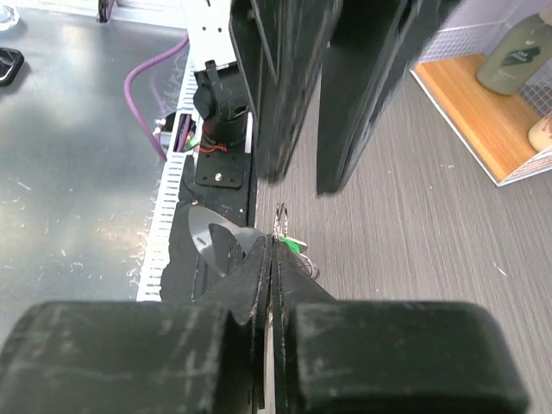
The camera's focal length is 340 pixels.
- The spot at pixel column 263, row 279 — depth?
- 0.096 m
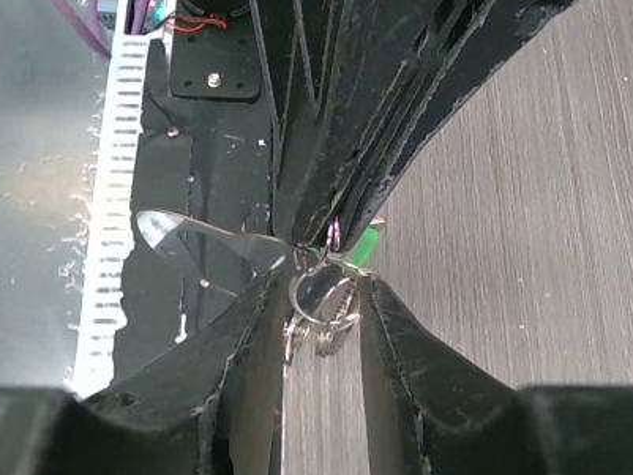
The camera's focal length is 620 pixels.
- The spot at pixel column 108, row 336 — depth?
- 0.424 m
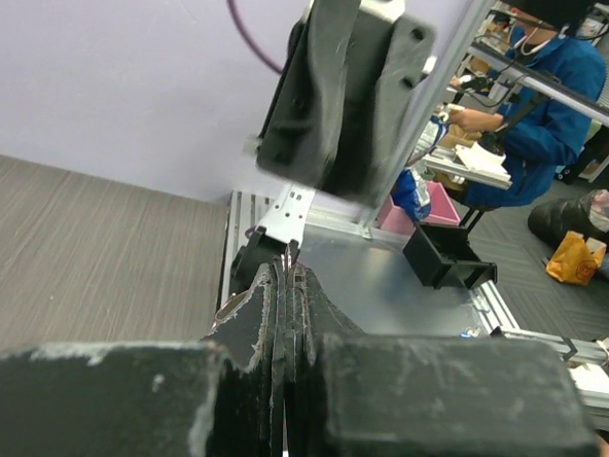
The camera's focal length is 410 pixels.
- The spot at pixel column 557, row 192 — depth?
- 3.926 m
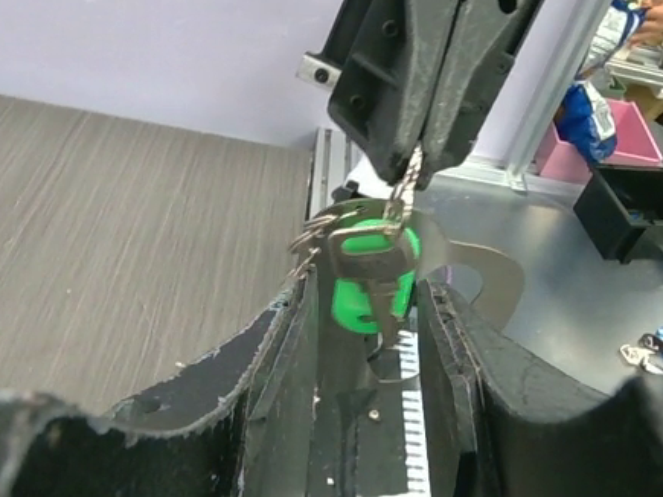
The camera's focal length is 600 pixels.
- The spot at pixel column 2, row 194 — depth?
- 0.668 m
